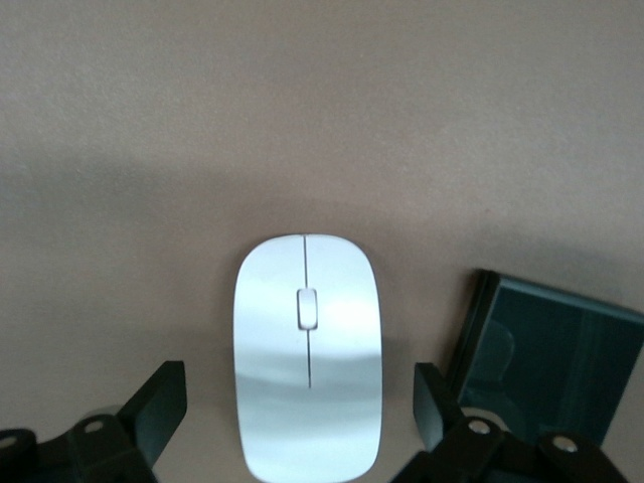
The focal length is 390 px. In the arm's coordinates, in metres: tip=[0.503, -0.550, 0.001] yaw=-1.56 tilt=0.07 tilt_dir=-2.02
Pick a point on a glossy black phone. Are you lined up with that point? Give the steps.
Glossy black phone: at (548, 356)
Going straight down, the gripper lands at: (300, 393)
Error right in the image ≈ 0.104 m
Error up in the image ≈ 0.014 m
Image right, in the arm's axes = (cos(yaw), sin(yaw)) = (cos(-1.56), sin(-1.56)) = (0.011, -1.000)
Image up, in the arm's axes = (-sin(yaw), cos(yaw)) = (1.000, 0.011)
Move = error right × image right + error up × image up = 0.104 × (0.011, -1.000) + 0.014 × (1.000, 0.011) = (0.015, -0.104) m
Goal = tip + move = (0.503, -0.550) + (0.015, -0.104) = (0.518, -0.654) m
Distance to move = √(0.015² + (-0.104)²) = 0.105 m
Lined up (within 0.02 m)? 0.105 ≥ 0.02, so no
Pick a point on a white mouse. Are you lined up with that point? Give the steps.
White mouse: at (307, 352)
Going straight down, the gripper lands at: (300, 393)
Error right in the image ≈ 0.003 m
Error up in the image ≈ 0.022 m
Image right, in the arm's axes = (cos(yaw), sin(yaw)) = (cos(-1.56), sin(-1.56)) = (0.011, -1.000)
Image up, in the arm's axes = (-sin(yaw), cos(yaw)) = (1.000, 0.011)
Move = error right × image right + error up × image up = 0.003 × (0.011, -1.000) + 0.022 × (1.000, 0.011) = (0.022, -0.003) m
Goal = tip + move = (0.503, -0.550) + (0.022, -0.003) = (0.525, -0.553) m
Distance to move = √(0.022² + (-0.003)²) = 0.022 m
Lined up (within 0.02 m)? 0.022 ≥ 0.02, so no
